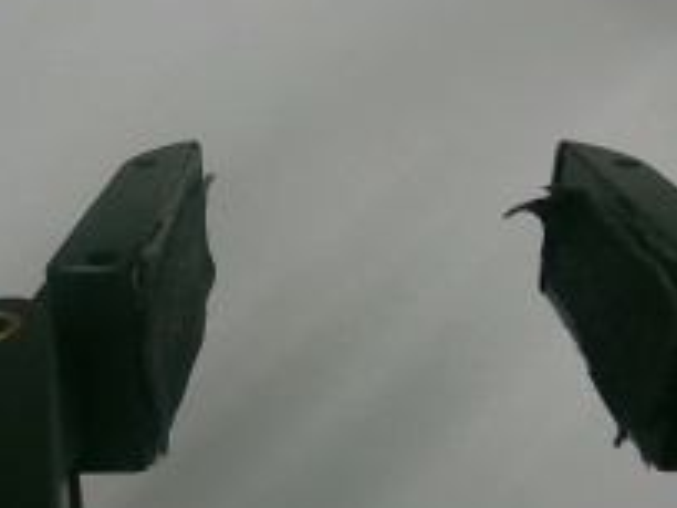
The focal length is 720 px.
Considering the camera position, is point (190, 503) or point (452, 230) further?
point (452, 230)

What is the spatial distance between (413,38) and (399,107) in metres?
0.03

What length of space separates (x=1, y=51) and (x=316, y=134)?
0.09 m

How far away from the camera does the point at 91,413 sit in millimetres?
80

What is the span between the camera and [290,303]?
0.579 ft

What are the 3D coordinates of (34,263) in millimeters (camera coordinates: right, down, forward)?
(-74, 2, 173)

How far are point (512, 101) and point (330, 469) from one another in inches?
4.49

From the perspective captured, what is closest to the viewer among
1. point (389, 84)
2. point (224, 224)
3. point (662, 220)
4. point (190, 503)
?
point (662, 220)

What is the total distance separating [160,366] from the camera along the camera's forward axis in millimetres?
82

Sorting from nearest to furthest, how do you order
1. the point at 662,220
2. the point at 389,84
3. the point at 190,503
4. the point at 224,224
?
1. the point at 662,220
2. the point at 190,503
3. the point at 224,224
4. the point at 389,84

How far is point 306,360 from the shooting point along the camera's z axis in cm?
17.2

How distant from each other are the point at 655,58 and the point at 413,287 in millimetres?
110

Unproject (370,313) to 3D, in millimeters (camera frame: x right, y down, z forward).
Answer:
(8, 14, 178)

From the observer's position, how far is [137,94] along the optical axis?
0.19 meters

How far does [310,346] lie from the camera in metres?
0.17

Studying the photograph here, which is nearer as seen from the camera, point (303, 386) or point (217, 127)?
point (303, 386)

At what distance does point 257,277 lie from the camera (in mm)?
178

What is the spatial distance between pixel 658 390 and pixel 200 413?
0.11 meters

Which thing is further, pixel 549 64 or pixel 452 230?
pixel 549 64

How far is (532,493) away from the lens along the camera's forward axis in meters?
0.17

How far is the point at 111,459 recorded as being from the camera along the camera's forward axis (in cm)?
8.2

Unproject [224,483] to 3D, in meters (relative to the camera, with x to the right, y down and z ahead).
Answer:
(-0.025, 0.050, 0.160)

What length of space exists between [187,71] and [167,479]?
107 mm
